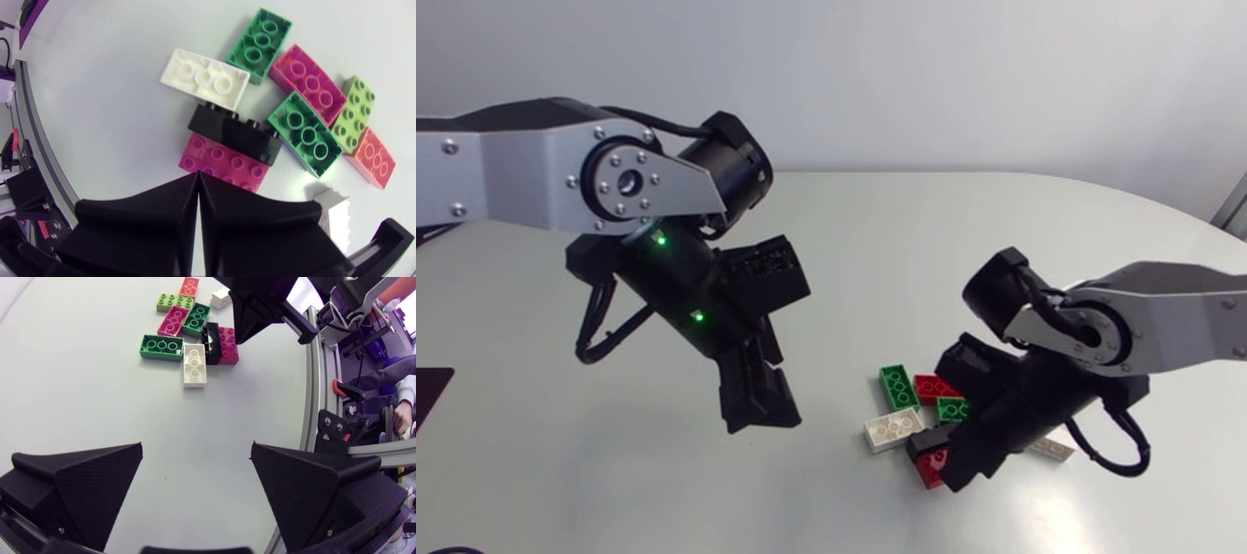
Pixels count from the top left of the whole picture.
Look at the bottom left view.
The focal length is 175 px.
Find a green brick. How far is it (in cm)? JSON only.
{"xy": [161, 347], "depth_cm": 25.8}
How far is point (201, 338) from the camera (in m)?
0.267
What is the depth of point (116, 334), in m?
0.264
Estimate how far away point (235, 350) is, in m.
0.261
